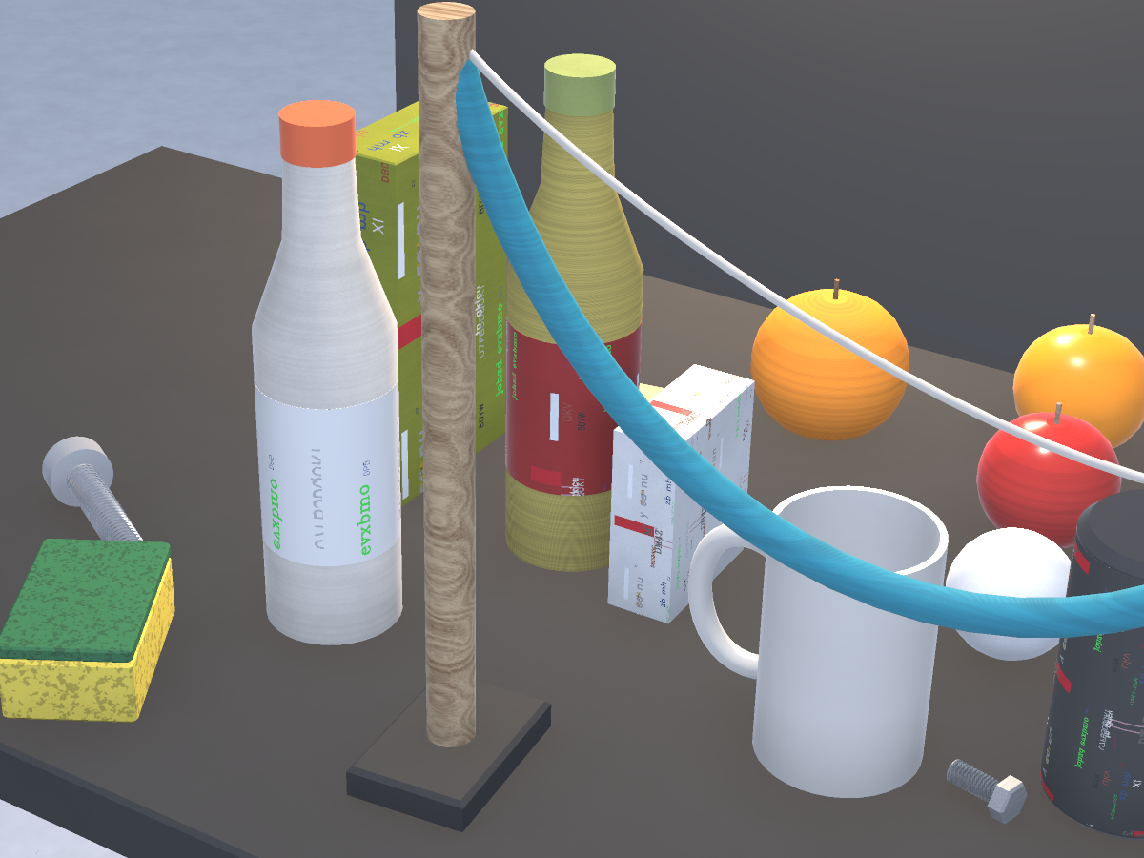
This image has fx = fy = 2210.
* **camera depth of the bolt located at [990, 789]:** 85.6 centimeters
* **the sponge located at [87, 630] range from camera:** 89.5 centimeters
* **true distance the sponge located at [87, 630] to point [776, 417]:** 37.9 centimeters
